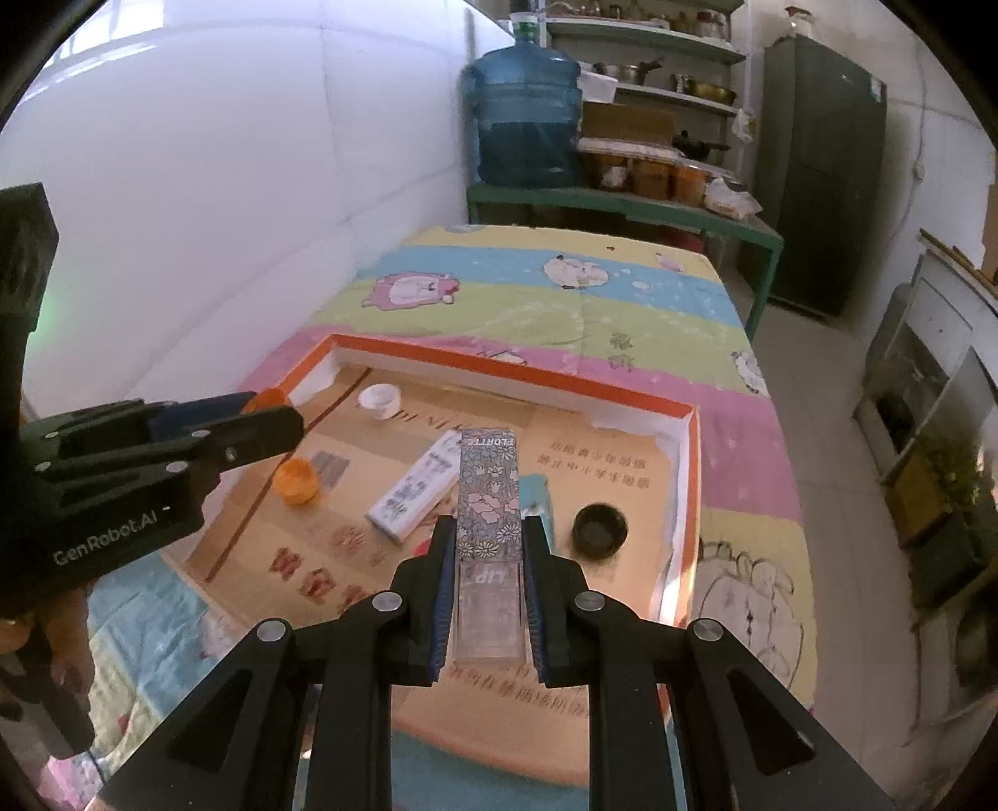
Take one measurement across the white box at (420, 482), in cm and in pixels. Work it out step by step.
Real size ≈ 2.7 cm
Edges: (408, 470), (440, 501)
Apparent size = √((440 - 408)² + (501 - 470)²) = 45 px
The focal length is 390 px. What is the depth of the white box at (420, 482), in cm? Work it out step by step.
Distance = focal length · real size / apparent size = 390 · 2.7 / 45 = 23.4 cm
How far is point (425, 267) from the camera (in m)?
0.486
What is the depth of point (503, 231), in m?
0.588
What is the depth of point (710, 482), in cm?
23.1
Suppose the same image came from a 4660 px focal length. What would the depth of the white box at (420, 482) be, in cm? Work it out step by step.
Distance = focal length · real size / apparent size = 4660 · 2.7 / 45 = 279.6 cm
